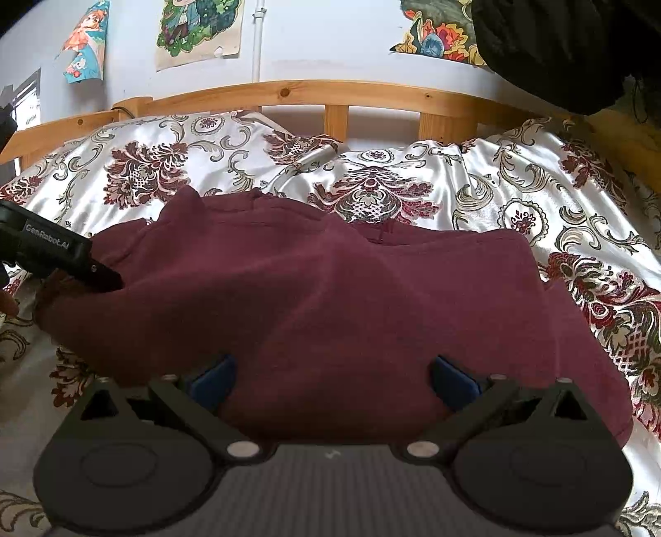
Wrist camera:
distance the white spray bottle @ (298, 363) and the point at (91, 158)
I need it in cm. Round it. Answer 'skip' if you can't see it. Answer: skip
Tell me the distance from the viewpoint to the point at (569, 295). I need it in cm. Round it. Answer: roughly 19 cm
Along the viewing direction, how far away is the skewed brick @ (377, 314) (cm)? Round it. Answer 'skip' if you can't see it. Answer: skip
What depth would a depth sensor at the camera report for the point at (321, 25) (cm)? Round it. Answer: roughly 50 cm
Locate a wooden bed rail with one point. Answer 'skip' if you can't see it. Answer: (330, 95)
